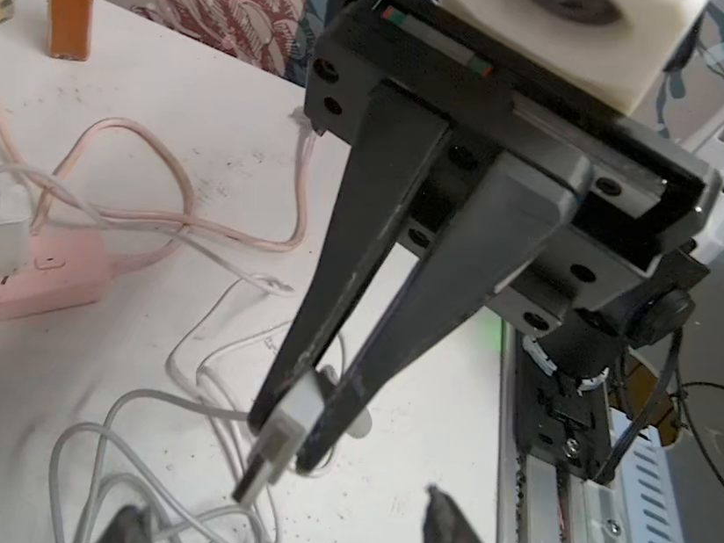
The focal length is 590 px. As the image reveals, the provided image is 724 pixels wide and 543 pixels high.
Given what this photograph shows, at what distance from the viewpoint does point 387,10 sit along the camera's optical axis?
148 mm

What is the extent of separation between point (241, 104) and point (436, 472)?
404mm

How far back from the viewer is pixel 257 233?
0.511 m

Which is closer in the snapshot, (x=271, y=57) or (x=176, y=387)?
(x=176, y=387)

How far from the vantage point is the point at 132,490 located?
342mm

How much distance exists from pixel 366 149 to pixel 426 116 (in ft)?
0.052

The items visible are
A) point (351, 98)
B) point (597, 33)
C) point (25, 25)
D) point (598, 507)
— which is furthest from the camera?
point (25, 25)

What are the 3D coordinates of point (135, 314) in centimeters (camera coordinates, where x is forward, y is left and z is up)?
(41.3, 16.3, -2.7)

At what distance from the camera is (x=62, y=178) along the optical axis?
0.460 metres

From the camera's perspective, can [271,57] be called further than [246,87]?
Yes

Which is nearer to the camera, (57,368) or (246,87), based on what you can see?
(57,368)

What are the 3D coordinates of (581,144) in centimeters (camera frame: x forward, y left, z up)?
(14.6, -5.0, 2.9)

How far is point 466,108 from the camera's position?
13.9cm

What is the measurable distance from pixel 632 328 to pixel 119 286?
0.366m

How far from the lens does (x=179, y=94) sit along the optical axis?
23.84 inches

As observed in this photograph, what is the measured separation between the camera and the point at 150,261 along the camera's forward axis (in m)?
0.445

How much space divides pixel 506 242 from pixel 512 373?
39.9 centimetres

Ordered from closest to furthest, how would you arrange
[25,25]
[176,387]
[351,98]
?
[351,98]
[176,387]
[25,25]

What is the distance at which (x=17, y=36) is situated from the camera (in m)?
0.567

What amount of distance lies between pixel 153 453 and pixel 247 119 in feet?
1.206

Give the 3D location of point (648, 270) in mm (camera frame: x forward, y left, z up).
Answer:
(160, -69, 2)

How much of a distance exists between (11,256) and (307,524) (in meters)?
0.236

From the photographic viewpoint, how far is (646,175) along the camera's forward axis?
0.148m
